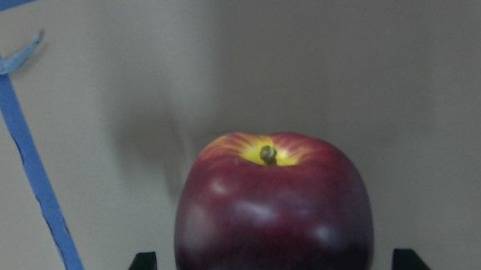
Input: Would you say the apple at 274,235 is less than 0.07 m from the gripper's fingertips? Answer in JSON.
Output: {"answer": true}
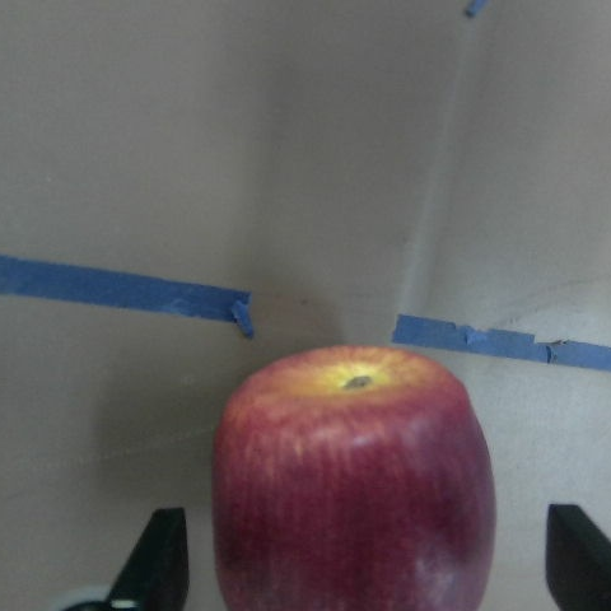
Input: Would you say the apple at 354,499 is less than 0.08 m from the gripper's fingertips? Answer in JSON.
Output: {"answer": true}
